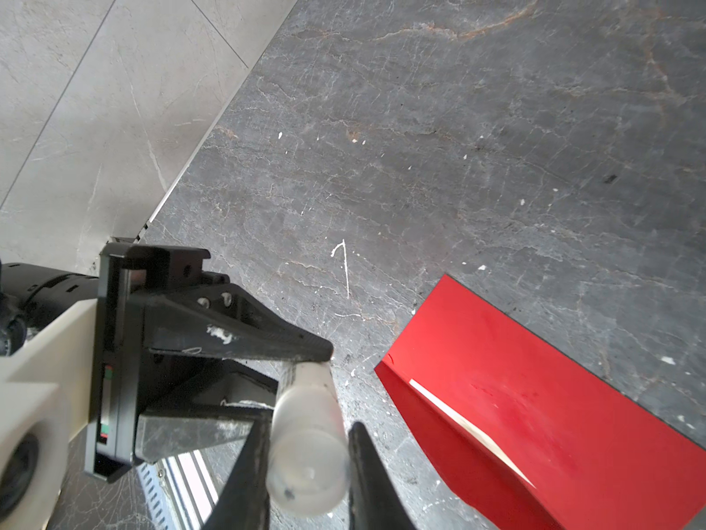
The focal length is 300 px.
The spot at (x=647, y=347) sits 0.265 meters from the camera.
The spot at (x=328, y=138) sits 0.413 meters from the camera.
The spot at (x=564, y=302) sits 0.287 meters from the camera.
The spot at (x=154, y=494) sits 0.403 meters from the camera.
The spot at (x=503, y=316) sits 0.299 meters from the camera.
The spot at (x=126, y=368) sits 0.113 meters from the camera.
